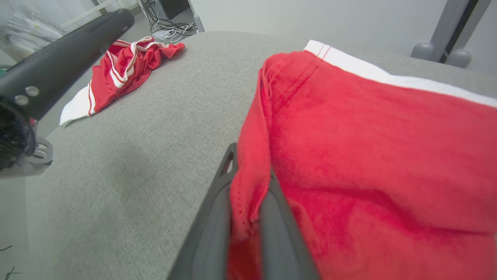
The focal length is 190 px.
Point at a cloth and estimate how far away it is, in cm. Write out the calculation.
Location: (130, 59)
Endpoints: (59, 122), (154, 40)
Apparent span = √((154 − 59)² + (122 − 40)²) = 125 px
Actual span ≈ 23.2 cm
Distance from the camera = focal length × actual span / apparent span = 190 × 23.2 / 125 = 35.3 cm
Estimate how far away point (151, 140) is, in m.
0.23
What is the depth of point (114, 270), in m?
0.15
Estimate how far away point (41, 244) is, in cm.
18.9
